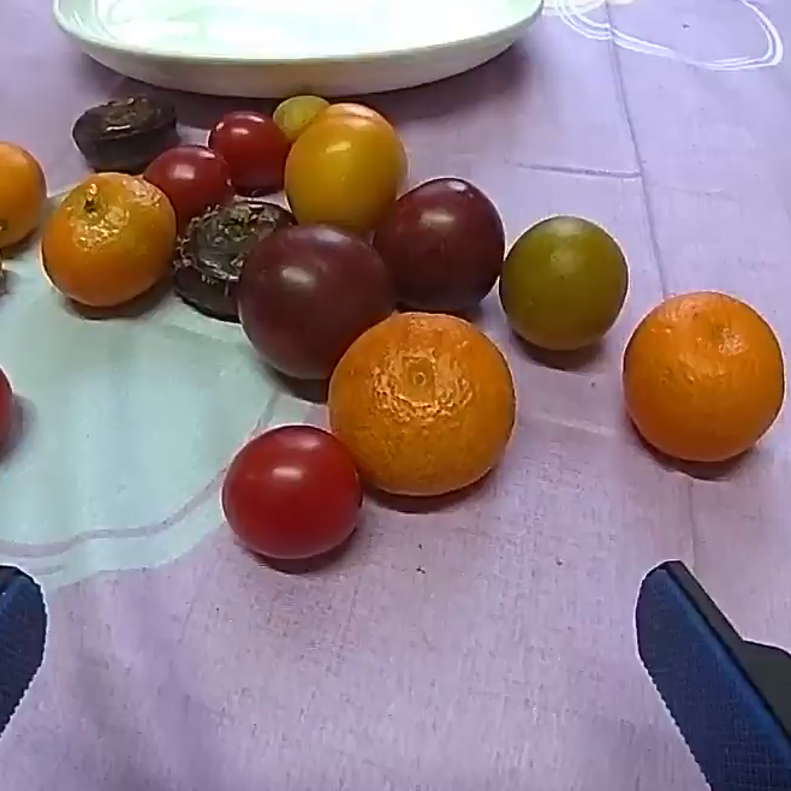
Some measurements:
### If a divider is placed between the big orange mandarin near x=108, y=242 and the large orange near x=422, y=393, on which side of it in the image does the big orange mandarin near x=108, y=242 end up, right or left?
left

### With the camera held level facing south, which way from centre lies the white plate near x=249, y=7, west or east?
east

### Suppose a haze effect is added that grows stronger toward the bottom of the picture; which of the large orange near x=422, y=393 or the yellow tomato near x=349, y=160 looks hazier?
the large orange

### When the big orange mandarin near x=108, y=242 and the yellow tomato near x=349, y=160 are slid together sideways, which edge of the yellow tomato near x=349, y=160 makes contact, right or left?
left

### Suppose the white plate near x=249, y=7 gets flicked horizontally so it leaves the picture as soon as possible. Does it go right or left?
left

